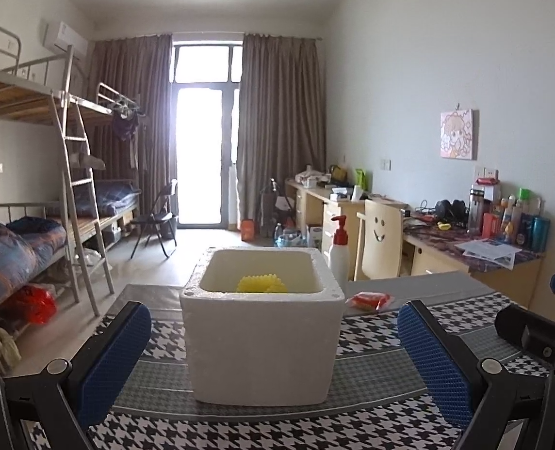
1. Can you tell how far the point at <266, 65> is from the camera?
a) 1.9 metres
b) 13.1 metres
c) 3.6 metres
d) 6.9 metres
c
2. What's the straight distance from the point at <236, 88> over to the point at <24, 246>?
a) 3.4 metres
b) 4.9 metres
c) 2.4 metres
a
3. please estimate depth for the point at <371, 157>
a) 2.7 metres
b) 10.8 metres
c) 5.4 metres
a
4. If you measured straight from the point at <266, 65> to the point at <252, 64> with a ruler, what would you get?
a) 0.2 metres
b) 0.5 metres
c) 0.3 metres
a
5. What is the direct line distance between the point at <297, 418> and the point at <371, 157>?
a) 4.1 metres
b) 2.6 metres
b
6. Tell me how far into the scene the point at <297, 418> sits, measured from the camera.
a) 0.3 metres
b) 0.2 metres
a
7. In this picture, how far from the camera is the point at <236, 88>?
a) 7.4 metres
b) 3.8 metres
b
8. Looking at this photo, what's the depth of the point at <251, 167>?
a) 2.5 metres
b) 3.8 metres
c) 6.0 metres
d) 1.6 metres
b
